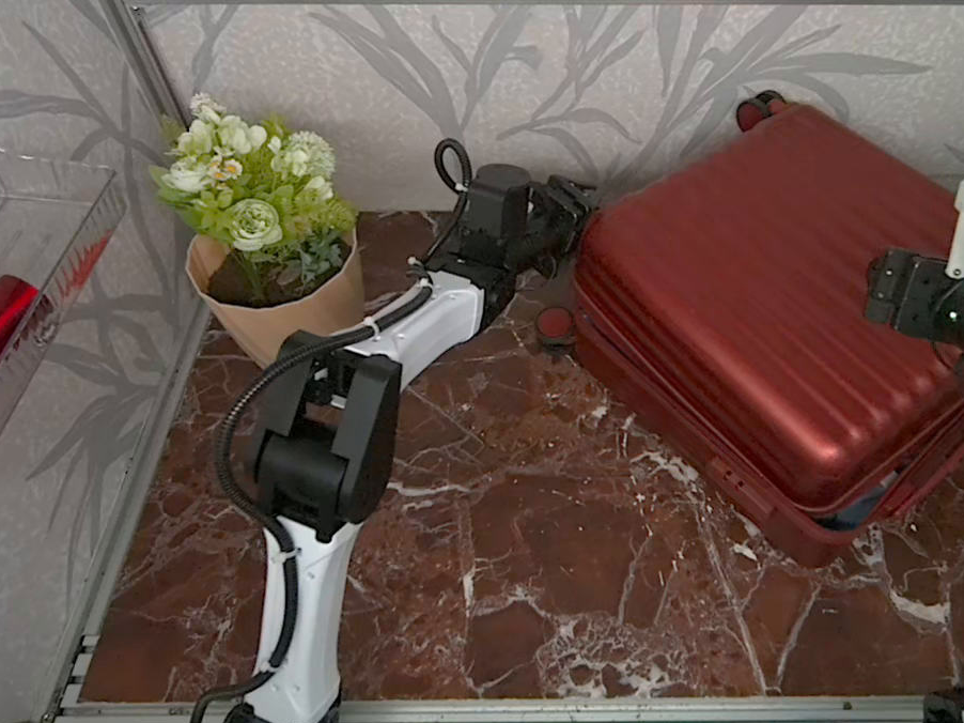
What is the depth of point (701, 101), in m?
1.123
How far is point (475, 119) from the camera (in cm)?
114.1
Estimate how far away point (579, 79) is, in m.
1.101
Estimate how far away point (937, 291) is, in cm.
64.4
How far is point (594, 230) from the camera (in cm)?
91.1
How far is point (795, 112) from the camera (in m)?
1.055
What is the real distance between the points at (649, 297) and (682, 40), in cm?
39.0
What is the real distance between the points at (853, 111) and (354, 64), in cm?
70.8
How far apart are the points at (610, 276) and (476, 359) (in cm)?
27.2
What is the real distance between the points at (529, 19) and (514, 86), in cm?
10.5
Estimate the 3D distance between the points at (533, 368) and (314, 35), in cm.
52.5
